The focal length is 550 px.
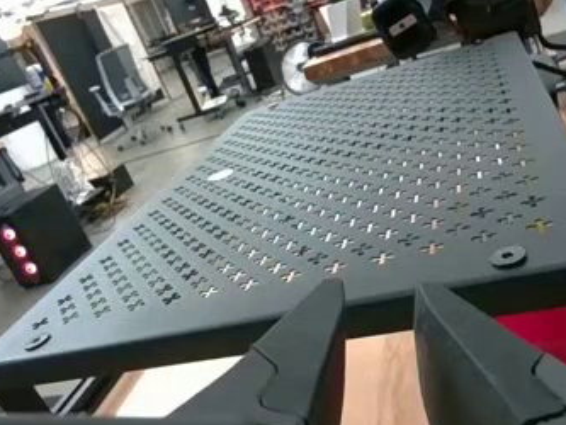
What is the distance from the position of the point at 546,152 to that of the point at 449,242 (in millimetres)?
66

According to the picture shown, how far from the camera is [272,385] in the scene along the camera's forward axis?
0.07 meters

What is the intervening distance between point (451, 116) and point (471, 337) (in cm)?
20.8

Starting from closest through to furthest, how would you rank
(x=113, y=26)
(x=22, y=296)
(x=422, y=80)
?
(x=422, y=80), (x=22, y=296), (x=113, y=26)

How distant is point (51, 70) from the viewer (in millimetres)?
3798

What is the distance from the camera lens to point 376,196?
0.689ft

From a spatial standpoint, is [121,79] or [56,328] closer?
[56,328]

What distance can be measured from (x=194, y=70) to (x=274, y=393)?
4413 mm

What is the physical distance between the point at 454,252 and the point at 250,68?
4133 millimetres

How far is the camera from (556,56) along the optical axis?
2.329ft

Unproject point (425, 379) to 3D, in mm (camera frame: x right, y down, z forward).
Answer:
(25, 29, 94)

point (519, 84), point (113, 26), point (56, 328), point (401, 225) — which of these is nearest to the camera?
point (401, 225)

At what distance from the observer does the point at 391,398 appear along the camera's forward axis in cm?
31.2

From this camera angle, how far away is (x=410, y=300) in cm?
14.5

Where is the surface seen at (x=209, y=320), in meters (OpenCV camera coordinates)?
(-0.022, 0.034, 0.174)

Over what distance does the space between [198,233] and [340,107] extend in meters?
0.16

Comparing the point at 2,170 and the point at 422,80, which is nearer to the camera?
the point at 422,80

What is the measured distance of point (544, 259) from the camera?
0.436 ft

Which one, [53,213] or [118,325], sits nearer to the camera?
[118,325]

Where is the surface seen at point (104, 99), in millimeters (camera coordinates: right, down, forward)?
(-1171, -752, 3794)

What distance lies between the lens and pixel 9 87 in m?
3.83

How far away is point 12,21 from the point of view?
4263 millimetres

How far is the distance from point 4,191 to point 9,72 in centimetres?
93.6
